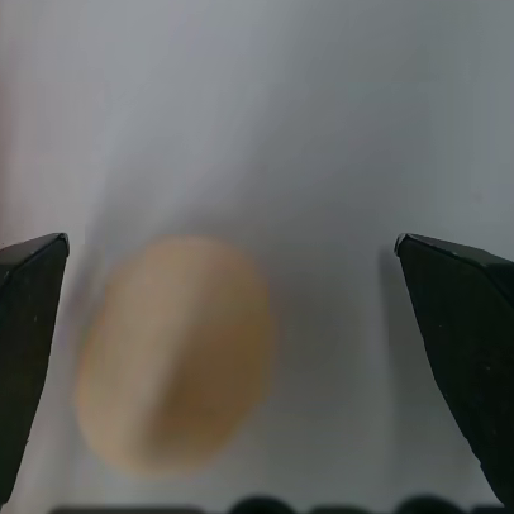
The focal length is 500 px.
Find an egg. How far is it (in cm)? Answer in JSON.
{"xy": [174, 352], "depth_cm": 10.5}
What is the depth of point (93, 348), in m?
0.110
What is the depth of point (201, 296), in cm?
10.8
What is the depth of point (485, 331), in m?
0.075
